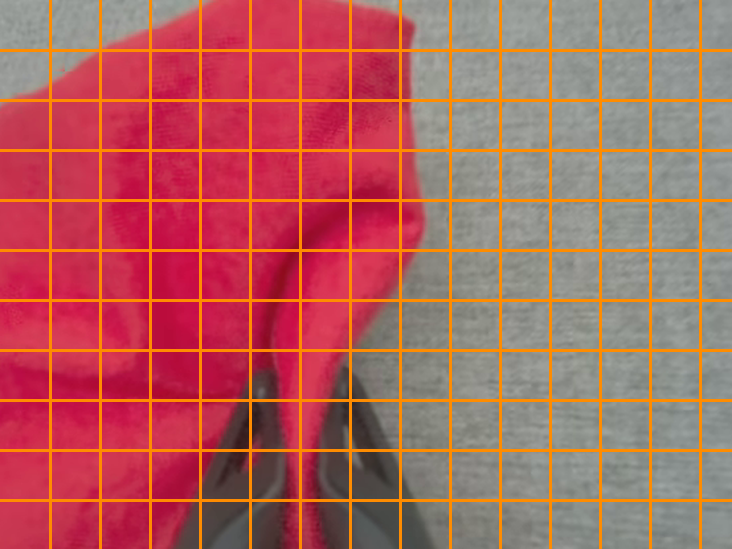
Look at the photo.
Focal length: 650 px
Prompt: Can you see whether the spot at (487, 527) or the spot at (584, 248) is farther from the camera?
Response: The spot at (584, 248)

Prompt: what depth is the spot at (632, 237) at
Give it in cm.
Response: Around 13.3cm

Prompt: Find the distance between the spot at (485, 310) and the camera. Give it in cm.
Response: Around 12.8cm

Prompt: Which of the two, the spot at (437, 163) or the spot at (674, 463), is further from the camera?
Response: The spot at (437, 163)

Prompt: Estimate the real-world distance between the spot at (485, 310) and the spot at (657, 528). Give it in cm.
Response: Around 4.6cm

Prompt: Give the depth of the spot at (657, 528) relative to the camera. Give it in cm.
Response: Around 10.9cm

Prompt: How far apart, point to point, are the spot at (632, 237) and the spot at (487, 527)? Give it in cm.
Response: Around 6.2cm

